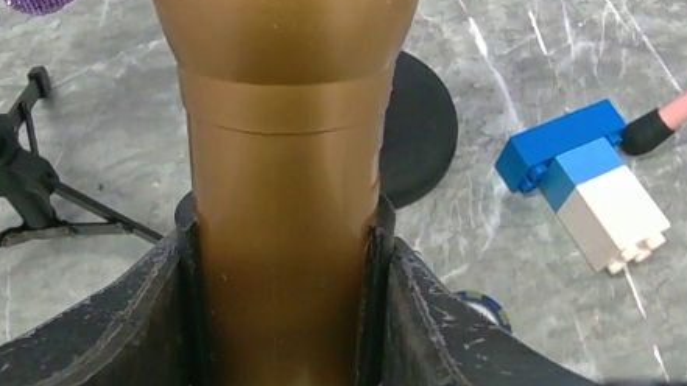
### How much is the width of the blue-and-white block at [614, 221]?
about 1.7 in

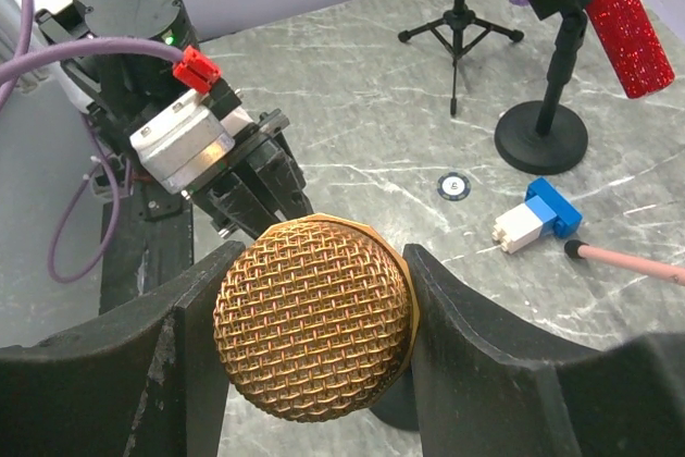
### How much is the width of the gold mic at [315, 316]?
about 1.9 in

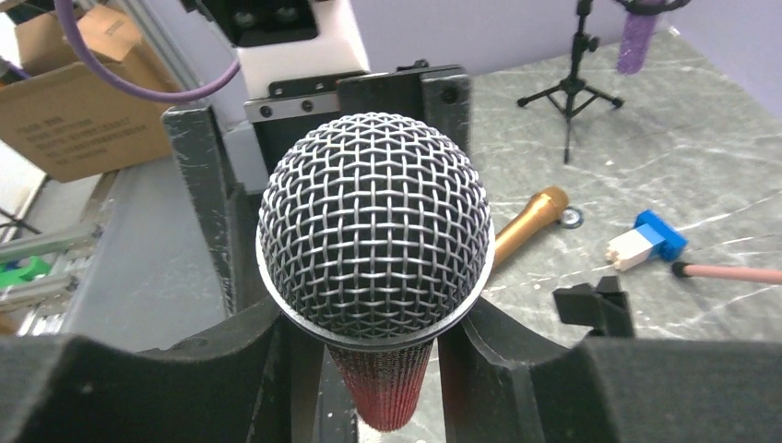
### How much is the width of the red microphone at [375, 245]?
about 2.0 in

